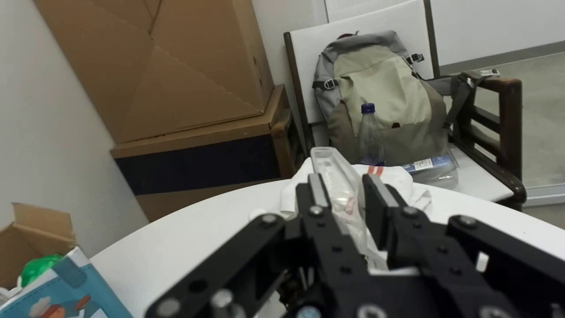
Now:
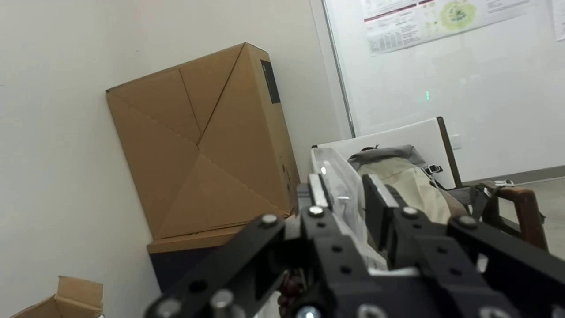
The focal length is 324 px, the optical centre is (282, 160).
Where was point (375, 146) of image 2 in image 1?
[355, 33]
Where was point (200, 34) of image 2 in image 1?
out of view
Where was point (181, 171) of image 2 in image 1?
[134, 67]
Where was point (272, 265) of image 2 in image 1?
on the gripper
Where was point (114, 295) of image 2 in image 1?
[85, 203]
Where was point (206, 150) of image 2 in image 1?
[161, 41]
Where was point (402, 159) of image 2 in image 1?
[382, 47]
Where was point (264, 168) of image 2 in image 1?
[232, 62]
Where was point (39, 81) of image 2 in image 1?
out of view
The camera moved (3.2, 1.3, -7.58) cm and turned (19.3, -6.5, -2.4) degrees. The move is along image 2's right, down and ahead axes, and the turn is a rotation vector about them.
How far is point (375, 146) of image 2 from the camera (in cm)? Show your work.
Match in image 1: (355, 33)
Lens distortion: small
Without the rotation = (355, 33) rotated by (-19.3, 6.5, 2.4) degrees = (391, 150)
Disparity in x = 391 − 375 = 16 px
Pixels from centre = 391 − 282 = 109 px
Depth = (focal length × move right − pixels from centre × move ahead) / disparity = (324 × 3.2 − 109 × (-7.58)) / 16 = (1036.8 − (-826.22)) / 16 = 1863.02 / 16 = 116.4 cm
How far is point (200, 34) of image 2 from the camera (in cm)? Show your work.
Match in image 1: out of view, so can't triangulate
Estimated depth ≈ 153.4 cm
